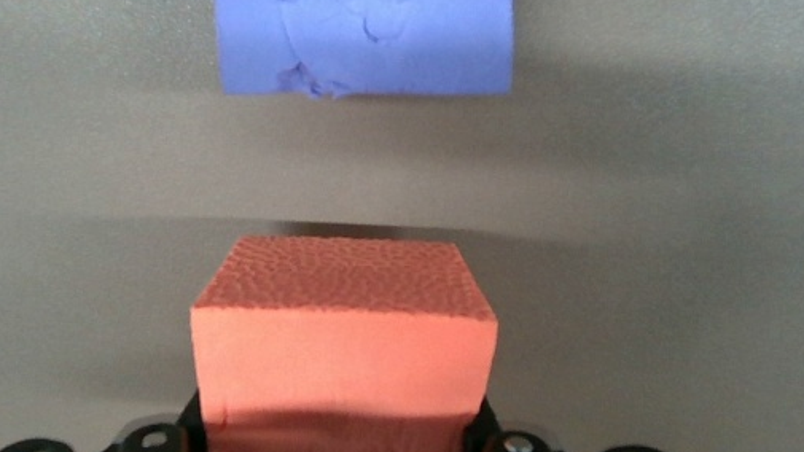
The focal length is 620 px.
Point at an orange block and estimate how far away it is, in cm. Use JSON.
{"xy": [344, 352], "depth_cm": 11.7}
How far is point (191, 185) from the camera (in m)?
0.195
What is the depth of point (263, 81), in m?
0.128
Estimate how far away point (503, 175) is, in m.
0.194
